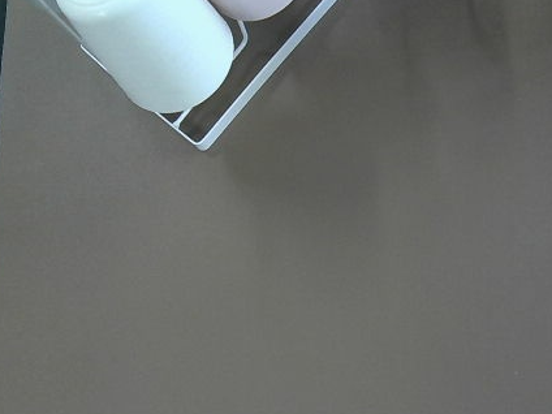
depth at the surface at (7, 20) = 50.8 centimetres
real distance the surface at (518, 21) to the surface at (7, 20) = 39.3 centimetres
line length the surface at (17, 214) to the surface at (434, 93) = 31.5 centimetres
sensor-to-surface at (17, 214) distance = 46.4 centimetres
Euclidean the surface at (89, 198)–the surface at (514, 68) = 31.4 centimetres
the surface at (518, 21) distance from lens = 41.1 centimetres
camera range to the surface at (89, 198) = 45.4 centimetres
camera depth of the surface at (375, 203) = 40.4 centimetres
